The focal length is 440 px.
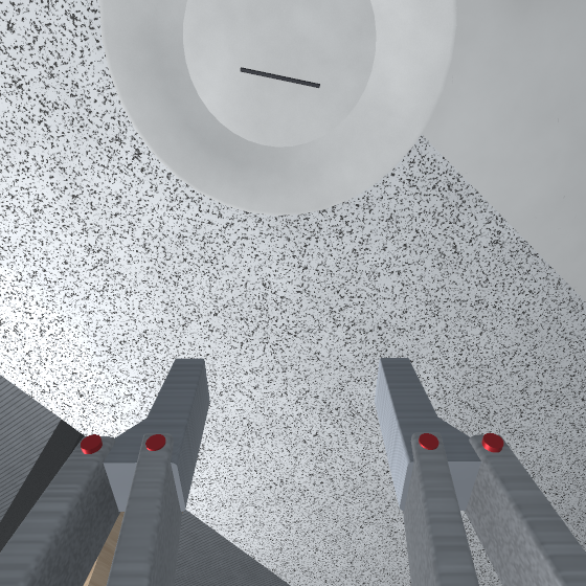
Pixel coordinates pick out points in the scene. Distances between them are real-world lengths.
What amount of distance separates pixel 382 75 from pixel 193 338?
32.9 cm

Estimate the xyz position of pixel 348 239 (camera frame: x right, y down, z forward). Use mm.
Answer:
(56, -54, 443)

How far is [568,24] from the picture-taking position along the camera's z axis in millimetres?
353

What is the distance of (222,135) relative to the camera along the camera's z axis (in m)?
0.385

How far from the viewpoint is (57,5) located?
0.341 metres

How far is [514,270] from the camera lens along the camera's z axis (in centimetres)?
46.4

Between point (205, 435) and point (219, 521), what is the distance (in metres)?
0.187

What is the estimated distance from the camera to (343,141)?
388 millimetres

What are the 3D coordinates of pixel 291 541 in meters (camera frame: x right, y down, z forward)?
(-0.003, 0.397, 0.703)

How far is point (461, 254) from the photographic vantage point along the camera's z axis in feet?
1.488

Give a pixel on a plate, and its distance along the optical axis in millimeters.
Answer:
(273, 119), 381 millimeters

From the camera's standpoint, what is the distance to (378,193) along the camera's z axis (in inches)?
16.52

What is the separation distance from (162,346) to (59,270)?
0.136 m

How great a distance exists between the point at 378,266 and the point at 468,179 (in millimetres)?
119

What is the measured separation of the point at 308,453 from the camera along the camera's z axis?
600mm

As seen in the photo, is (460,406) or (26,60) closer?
(26,60)

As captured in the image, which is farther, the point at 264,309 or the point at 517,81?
the point at 264,309

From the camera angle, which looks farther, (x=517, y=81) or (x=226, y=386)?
(x=226, y=386)
